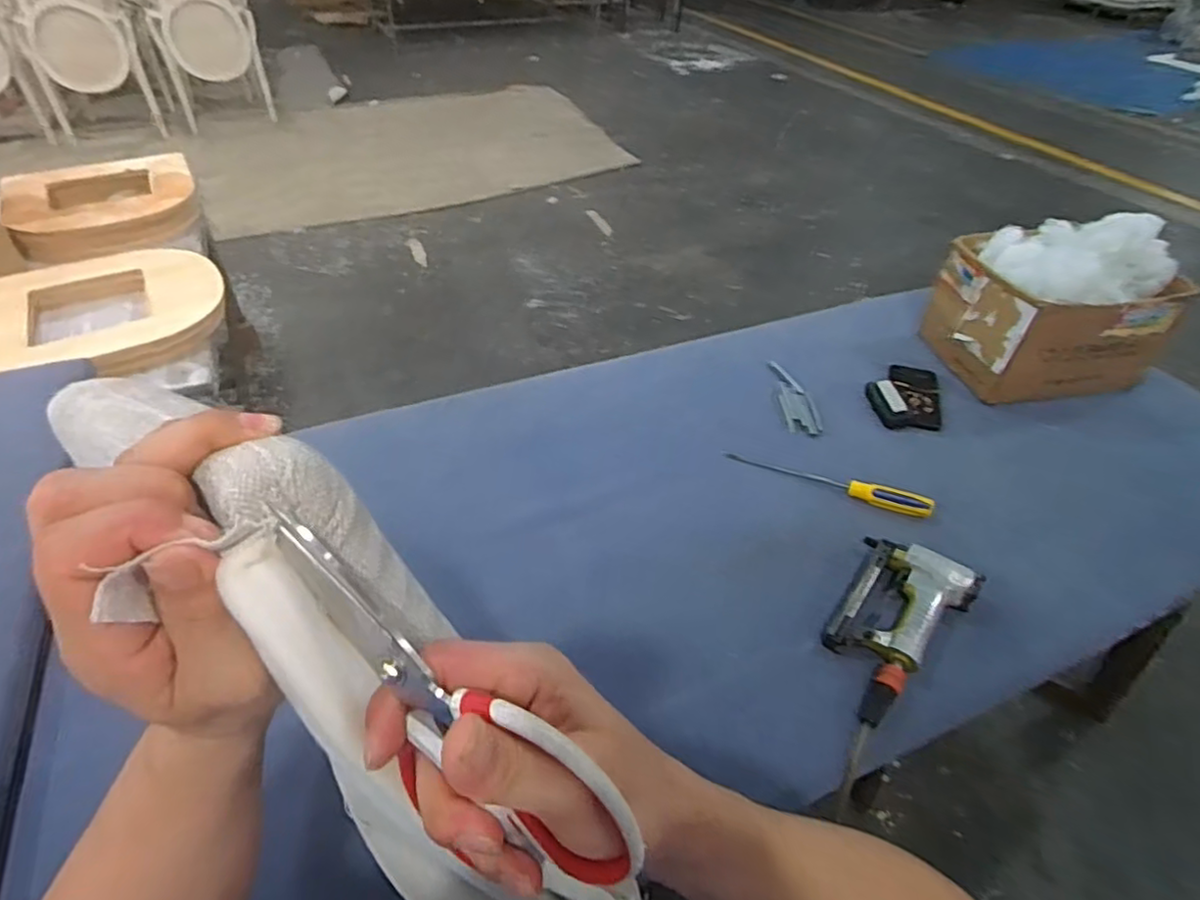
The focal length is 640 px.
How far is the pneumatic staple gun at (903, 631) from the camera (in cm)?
74.4
